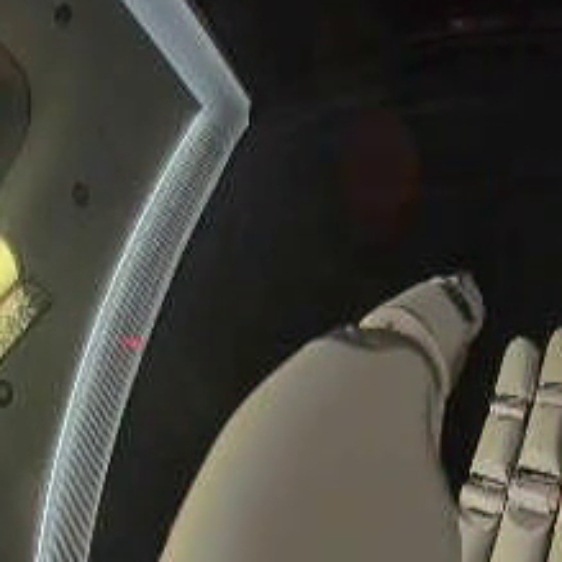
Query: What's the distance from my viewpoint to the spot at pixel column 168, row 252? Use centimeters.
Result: approximately 163.8 cm
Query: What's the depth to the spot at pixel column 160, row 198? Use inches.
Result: approximately 66.4 in
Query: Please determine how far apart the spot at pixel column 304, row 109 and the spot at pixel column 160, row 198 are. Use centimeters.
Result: approximately 72.1 cm
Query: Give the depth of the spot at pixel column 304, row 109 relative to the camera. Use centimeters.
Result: approximately 154.1 cm
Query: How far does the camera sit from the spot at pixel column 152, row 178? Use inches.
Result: approximately 68.1 in
